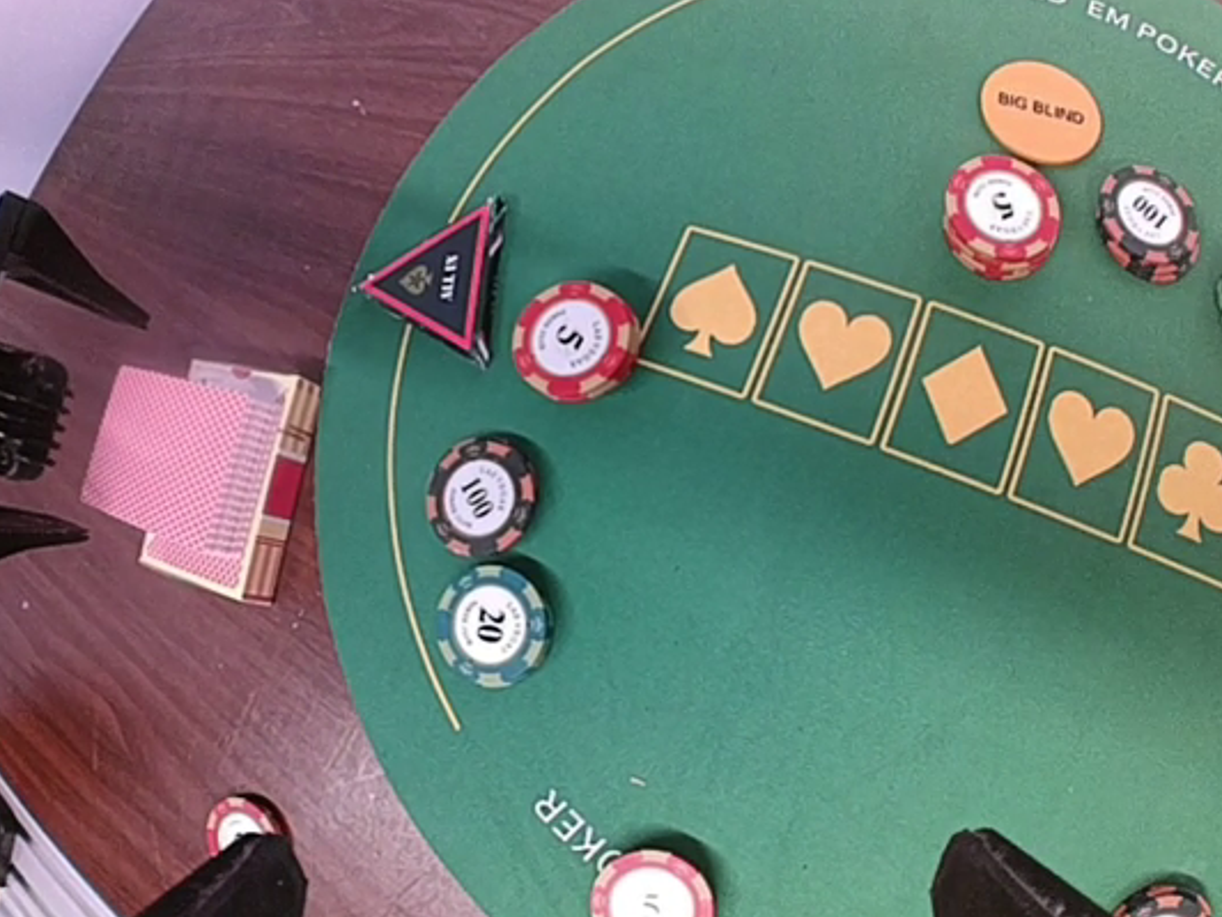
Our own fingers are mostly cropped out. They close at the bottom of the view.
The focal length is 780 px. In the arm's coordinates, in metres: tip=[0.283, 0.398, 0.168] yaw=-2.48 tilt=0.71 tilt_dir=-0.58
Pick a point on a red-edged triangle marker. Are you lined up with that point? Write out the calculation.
Red-edged triangle marker: at (439, 286)
Spot straight below the gripper: (748, 761)
Offset right in the picture: about -0.103 m
Offset up in the picture: about 0.172 m
Picture right, in the arm's axes = (cos(yaw), sin(yaw)) = (cos(-2.48), sin(-2.48)) = (-0.789, -0.614)
Picture up, in the arm's axes = (-sin(yaw), cos(yaw)) = (0.614, -0.789)
Move = offset right * picture right + offset up * picture up = -0.103 * (-0.789, -0.614) + 0.172 * (0.614, -0.789) = (0.187, -0.072) m
Goal = tip + move = (0.283, 0.398) + (0.187, -0.072) = (0.470, 0.326) m
Distance to move = sqrt(0.187^2 + (-0.072)^2) = 0.200 m
Lined up (within 0.02 m)? 0.200 >= 0.02, so no
